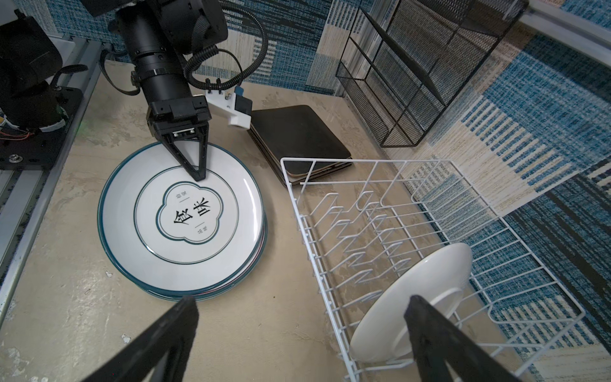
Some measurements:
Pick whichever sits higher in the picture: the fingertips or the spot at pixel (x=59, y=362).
In the picture, the fingertips appear higher than the spot at pixel (x=59, y=362).
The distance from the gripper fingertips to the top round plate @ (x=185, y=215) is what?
Looks like 11.1 inches.
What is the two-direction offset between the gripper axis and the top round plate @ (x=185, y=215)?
Shift 6.7 inches left and 3.5 inches down.
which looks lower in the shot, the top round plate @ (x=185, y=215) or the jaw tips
The jaw tips are lower in the shot.
